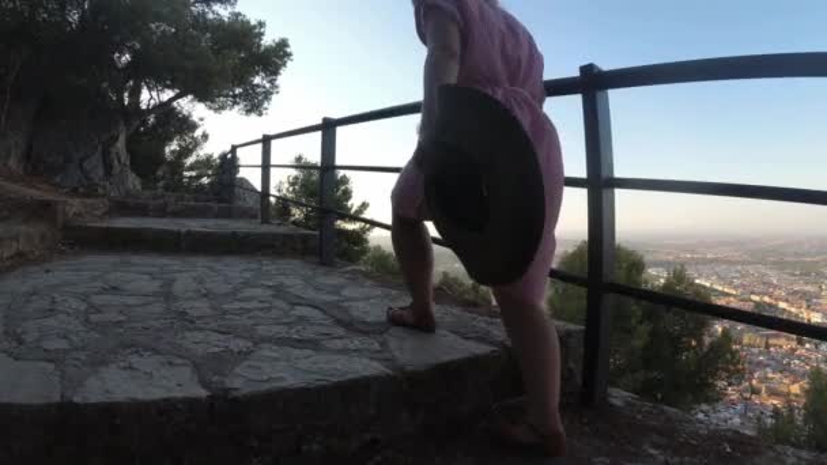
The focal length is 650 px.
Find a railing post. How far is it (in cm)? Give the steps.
Location: (599, 235)
Opposite edges: (593, 64), (596, 404)
Apparent size = sqrt((596 - 593)**2 + (404 - 64)**2) = 340 px
True size ~ 90.9 cm
Depth = focal length * true size / apparent size = 650 * 90.9 / 340 = 173.8 cm
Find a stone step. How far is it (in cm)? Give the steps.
Location: (192, 237)
Opposite edges: (64, 231), (317, 239)
Apparent size = sqrt((317 - 64)**2 + (239 - 231)**2) = 253 px
True size ~ 149.5 cm
Depth = focal length * true size / apparent size = 650 * 149.5 / 253 = 384.1 cm
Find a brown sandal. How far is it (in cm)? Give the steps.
Location: (528, 437)
Opposite edges: (494, 424), (565, 450)
Apparent size = sqrt((565 - 494)**2 + (450 - 424)**2) = 76 px
True size ~ 17.6 cm
Depth = focal length * true size / apparent size = 650 * 17.6 / 76 = 150.5 cm
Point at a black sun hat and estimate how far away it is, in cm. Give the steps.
Location: (484, 185)
Opposite edges: (461, 86), (505, 283)
Apparent size = sqrt((505 - 461)**2 + (283 - 86)**2) = 202 px
True size ~ 41.2 cm
Depth = focal length * true size / apparent size = 650 * 41.2 / 202 = 132.6 cm
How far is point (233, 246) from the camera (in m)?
3.86
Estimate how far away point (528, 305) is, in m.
1.47
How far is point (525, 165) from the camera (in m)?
1.27
